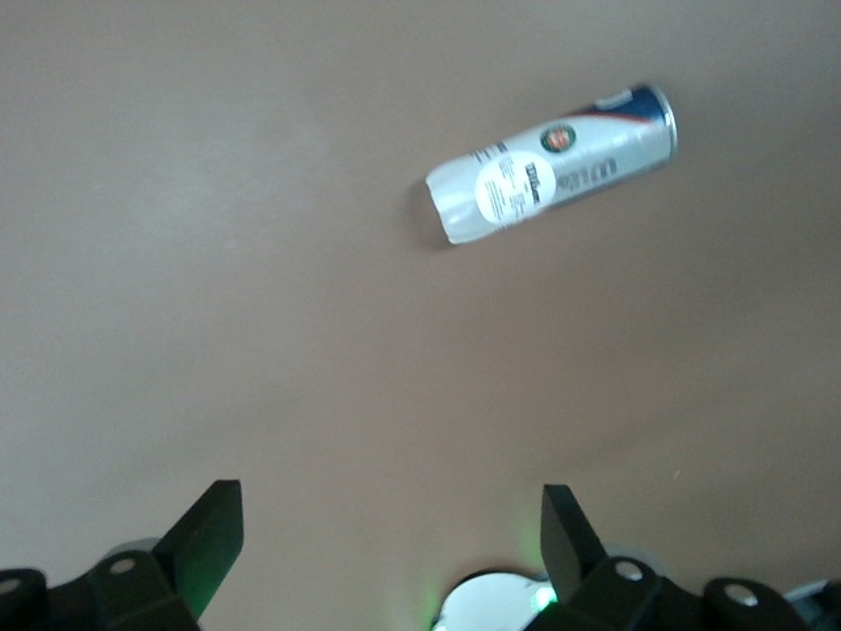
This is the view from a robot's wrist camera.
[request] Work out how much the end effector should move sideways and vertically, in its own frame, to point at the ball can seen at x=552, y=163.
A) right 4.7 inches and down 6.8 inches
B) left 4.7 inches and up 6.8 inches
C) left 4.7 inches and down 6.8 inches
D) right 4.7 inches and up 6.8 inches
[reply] D)
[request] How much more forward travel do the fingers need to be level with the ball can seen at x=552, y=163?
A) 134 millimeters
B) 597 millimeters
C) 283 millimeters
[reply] C)
